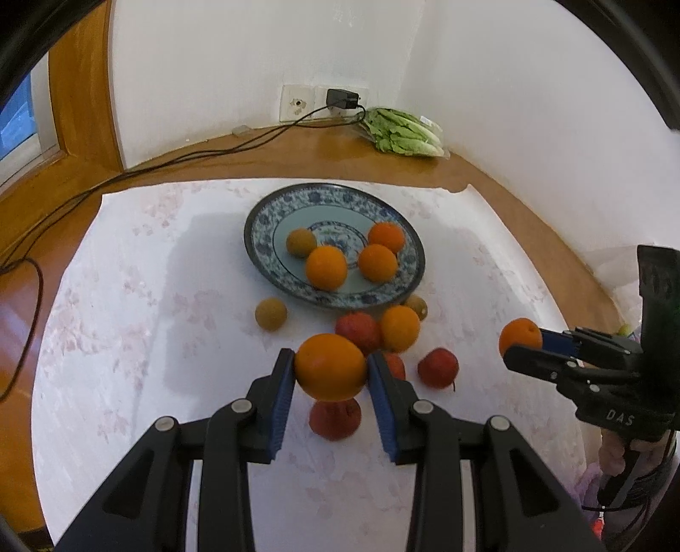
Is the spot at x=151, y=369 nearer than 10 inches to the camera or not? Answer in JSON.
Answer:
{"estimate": true}
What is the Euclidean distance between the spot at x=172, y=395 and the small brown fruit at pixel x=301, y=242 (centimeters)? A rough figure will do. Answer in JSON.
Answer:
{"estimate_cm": 16}
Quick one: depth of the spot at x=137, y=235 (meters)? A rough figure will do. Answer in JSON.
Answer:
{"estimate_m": 0.22}
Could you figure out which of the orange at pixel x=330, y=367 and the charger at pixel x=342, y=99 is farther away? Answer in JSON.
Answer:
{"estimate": "charger"}
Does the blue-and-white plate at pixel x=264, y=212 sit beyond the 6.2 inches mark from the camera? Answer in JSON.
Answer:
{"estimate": true}
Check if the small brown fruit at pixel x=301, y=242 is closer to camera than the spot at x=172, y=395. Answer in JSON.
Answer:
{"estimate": false}
